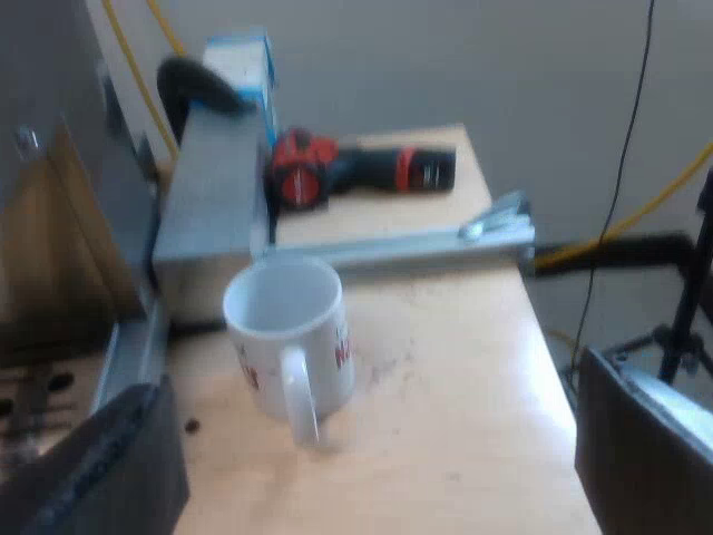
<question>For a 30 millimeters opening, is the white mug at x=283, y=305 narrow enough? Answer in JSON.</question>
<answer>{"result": false}</answer>
